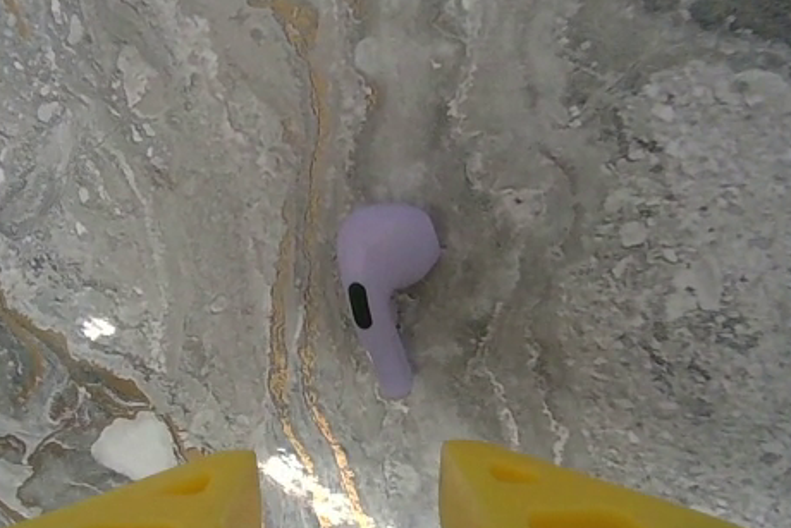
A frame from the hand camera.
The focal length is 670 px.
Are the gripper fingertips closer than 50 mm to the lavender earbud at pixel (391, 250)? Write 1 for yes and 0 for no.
1
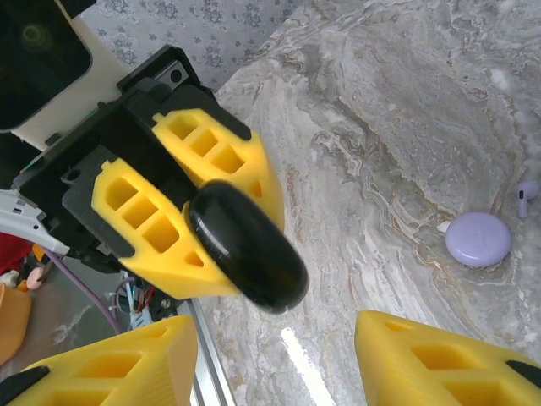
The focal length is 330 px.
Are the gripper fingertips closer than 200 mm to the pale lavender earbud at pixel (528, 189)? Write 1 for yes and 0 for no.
0
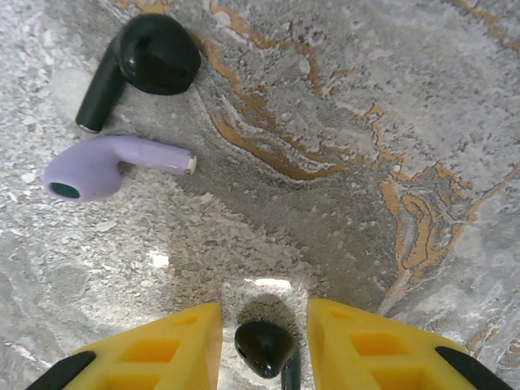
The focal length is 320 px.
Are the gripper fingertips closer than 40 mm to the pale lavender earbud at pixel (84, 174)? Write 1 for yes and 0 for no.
0
